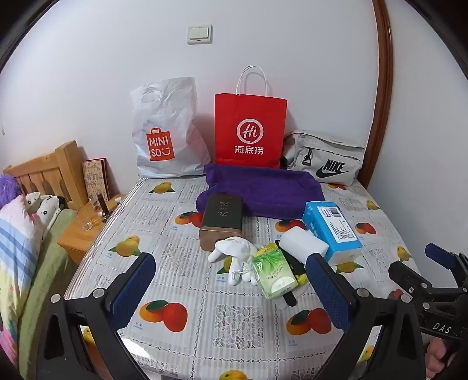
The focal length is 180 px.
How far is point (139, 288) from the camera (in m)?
0.080
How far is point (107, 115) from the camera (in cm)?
58.5
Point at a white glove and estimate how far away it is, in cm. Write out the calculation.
Location: (242, 251)
Edge pixels: (232, 236), (232, 285)
Span in the image = 285 - 236 = 49 px
Actual span ~ 8.8 cm
Distance from the camera = focal length * actual span / span in the image = 180 * 8.8 / 49 = 32.3 cm
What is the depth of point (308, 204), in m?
0.406
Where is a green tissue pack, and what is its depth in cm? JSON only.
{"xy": [275, 277], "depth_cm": 26.1}
